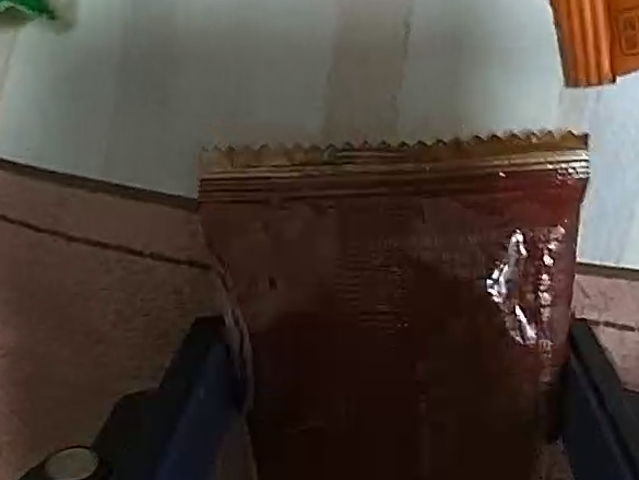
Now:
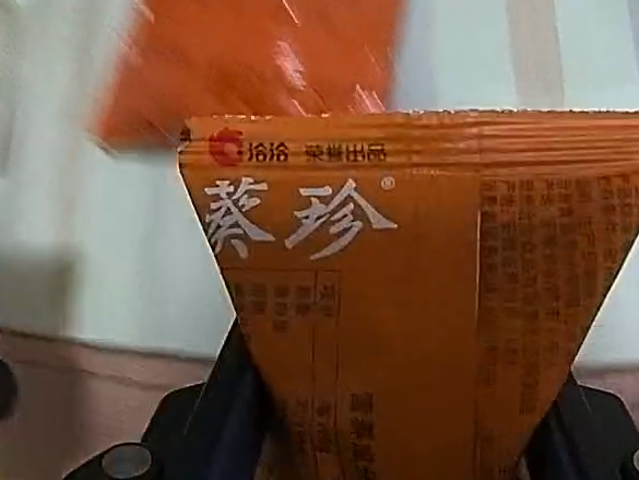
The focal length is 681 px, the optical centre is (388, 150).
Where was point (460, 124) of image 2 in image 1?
moved
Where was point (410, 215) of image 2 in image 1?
moved
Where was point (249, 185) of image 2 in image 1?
moved
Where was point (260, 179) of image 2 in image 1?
moved
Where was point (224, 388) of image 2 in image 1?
on the gripper
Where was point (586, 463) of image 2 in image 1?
on the gripper
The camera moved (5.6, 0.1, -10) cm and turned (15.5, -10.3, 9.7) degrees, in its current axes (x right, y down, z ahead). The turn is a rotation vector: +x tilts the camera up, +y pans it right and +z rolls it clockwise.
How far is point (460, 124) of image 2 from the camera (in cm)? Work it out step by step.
Same point in image 1: it moved, so can't triangulate
Estimated depth ≈ 7.5 cm
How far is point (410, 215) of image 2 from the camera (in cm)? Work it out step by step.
Same point in image 1: it moved, so can't triangulate
Estimated depth ≈ 7.7 cm
